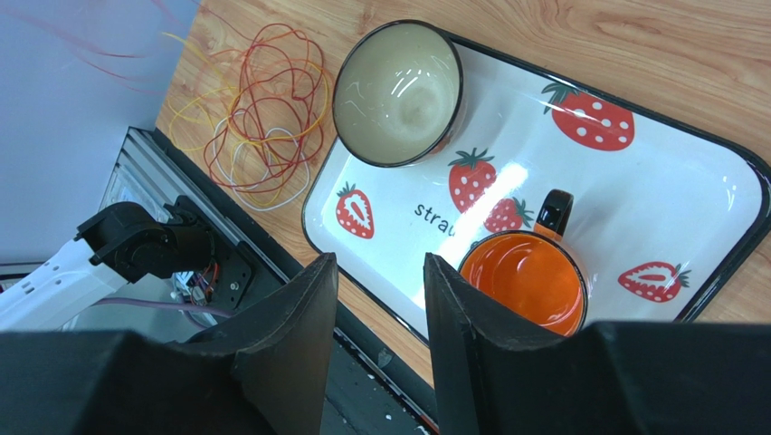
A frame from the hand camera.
left or right from the fingertips to the beige bowl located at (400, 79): right
fingertips to the mug located at (520, 266) (cm): 22.8
the tray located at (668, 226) L/R of the jaws: right
forward reach from the jaw tips to the beige bowl (cm): 26.7
